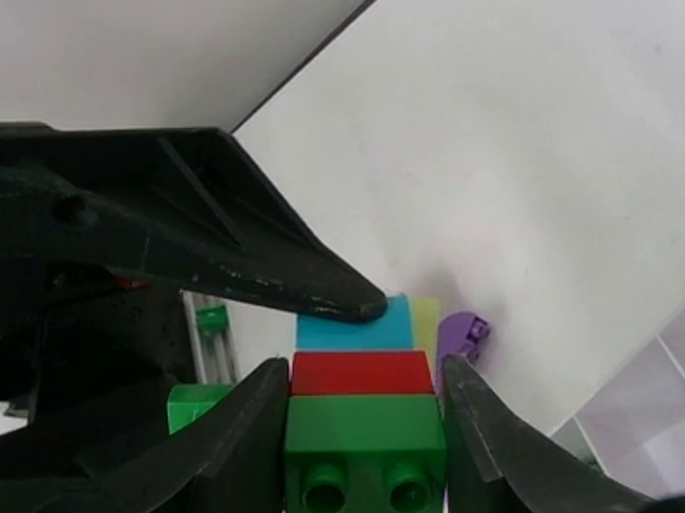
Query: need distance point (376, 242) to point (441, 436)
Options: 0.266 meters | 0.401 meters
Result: 0.401 meters
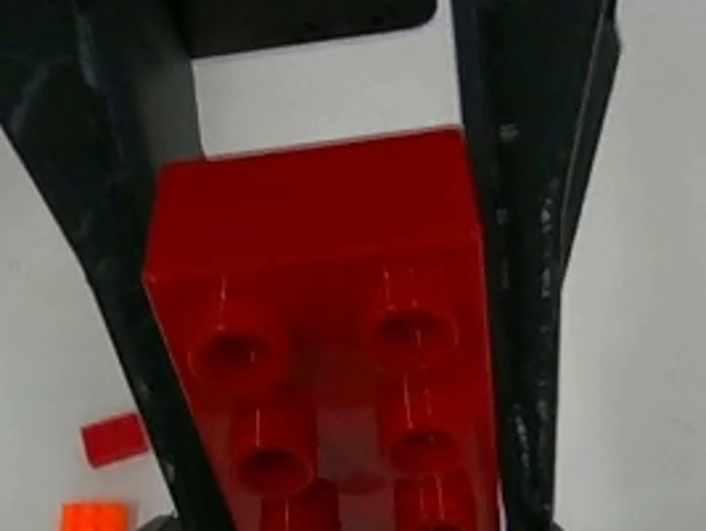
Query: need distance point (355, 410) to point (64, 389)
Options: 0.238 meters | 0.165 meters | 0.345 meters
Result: 0.345 meters
